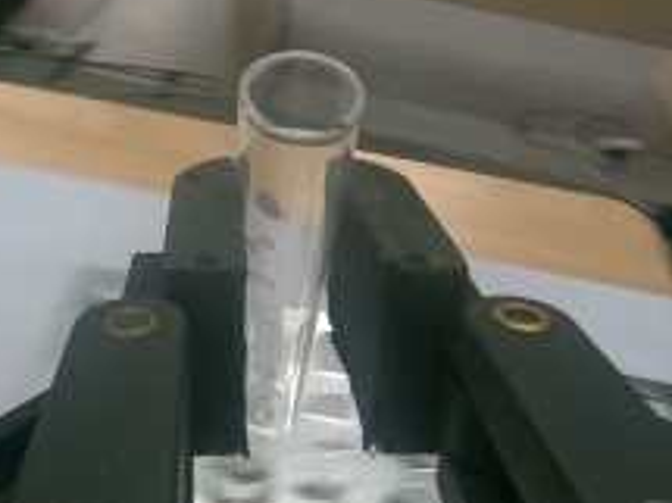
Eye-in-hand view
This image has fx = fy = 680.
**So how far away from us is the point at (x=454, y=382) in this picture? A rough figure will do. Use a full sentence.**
Along the camera's viewing axis, the point at (x=454, y=382) is 3 inches out.

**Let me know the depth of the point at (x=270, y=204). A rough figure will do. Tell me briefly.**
The depth of the point at (x=270, y=204) is 4 inches.

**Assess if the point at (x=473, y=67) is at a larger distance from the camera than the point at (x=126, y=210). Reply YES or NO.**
YES

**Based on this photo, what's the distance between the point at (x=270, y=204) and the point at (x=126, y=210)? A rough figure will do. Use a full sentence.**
The point at (x=270, y=204) and the point at (x=126, y=210) are 10 inches apart.

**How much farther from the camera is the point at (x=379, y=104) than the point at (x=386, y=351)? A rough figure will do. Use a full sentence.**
From the viewpoint, the point at (x=379, y=104) is farther than the point at (x=386, y=351) by approximately 65 inches.

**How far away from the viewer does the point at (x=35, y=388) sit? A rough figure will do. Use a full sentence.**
The point at (x=35, y=388) lies at roughly 10 inches from the camera.

